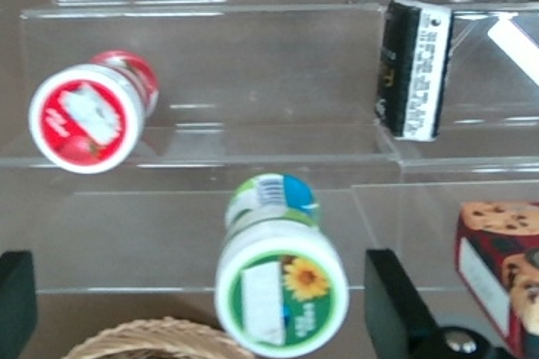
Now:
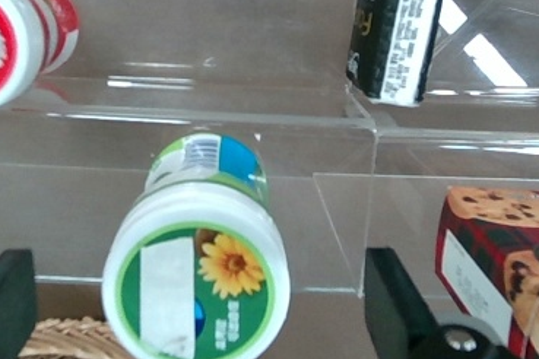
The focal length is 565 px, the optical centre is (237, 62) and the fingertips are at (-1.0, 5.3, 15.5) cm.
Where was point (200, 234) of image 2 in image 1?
[282, 259]
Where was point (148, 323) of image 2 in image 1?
[251, 321]
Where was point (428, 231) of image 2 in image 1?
[448, 238]
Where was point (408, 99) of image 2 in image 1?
[425, 136]
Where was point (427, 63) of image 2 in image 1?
[439, 106]
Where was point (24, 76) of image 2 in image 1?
[134, 142]
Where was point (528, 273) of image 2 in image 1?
[518, 272]
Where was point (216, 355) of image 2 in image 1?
[299, 340]
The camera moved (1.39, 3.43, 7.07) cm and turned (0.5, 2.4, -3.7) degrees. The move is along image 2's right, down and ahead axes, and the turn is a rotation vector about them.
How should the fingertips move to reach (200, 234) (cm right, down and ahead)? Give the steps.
Same point in image 1: (282, 259)
Lens distortion: small
Corrected for the turn = (282, 259) rotated by (-0.5, -2.4, 3.7) degrees = (245, 266)
Parallax in x = 245 - 200 = 45 px
Pixels from centre = 245 - 237 = 8 px
Depth = (focal length · move right - pixels from centre · move ahead) / parallax = (565 · 1.39 - 8 · 7.07) / 45 = (785.35 - 56.56) / 45 = 728.79 / 45 = 16.2 cm
Right of the camera = (x - centre x) · depth / focal length = (200 - 237) · 16.2 / 565 = -1.1 cm
Down from the camera = (y - centre y) · depth / focal length = (234 - 62) · 16.2 / 565 = 4.9 cm
From the fingertips = (right, down, depth) - fingertips = (-1.1, 4.9, 16.2) - (-1.0, 5.3, 15.5) = (-0.1, -0.4, 0.7) cm
Would closing now pinch that exact spot? maybe
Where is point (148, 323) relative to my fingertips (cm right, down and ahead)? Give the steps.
Same point in image 1: (251, 321)
Lens distortion: small
Corrected for the turn = (251, 321) rotated by (-0.5, -2.4, 3.7) degrees = (210, 327)
Parallax in x = 210 - 148 = 62 px
Pixels from centre = 210 - 237 = -27 px
Depth = (focal length · move right - pixels from centre · move ahead) / parallax = (565 · 1.39 - (-27) · 7.07) / 62 = (785.35 - (-190.89)) / 62 = 976.24 / 62 = 15.7 cm
Right of the camera = (x - centre x) · depth / focal length = (148 - 237) · 15.7 / 565 = -2.5 cm
Down from the camera = (y - centre y) · depth / focal length = (323 - 62) · 15.7 / 565 = 7.3 cm
From the fingertips = (right, down, depth) - fingertips = (-2.5, 7.3, 15.7) - (-1.0, 5.3, 15.5) = (-1.5, 2.0, 0.2) cm
Would closing now pinch that exact spot? no
